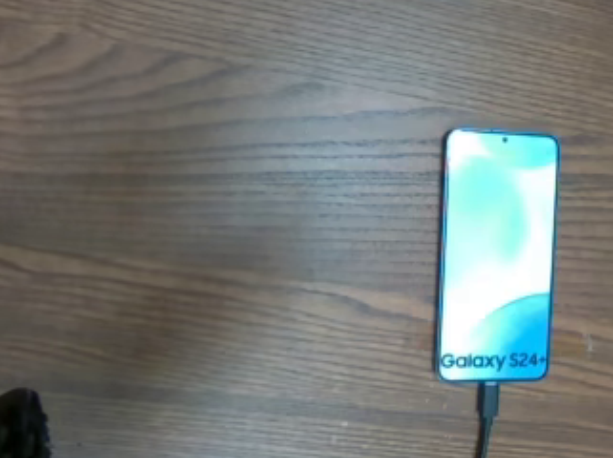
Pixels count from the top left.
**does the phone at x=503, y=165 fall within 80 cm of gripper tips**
Yes

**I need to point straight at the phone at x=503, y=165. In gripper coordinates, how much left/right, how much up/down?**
Right by 9.6 cm, then down by 7.5 cm

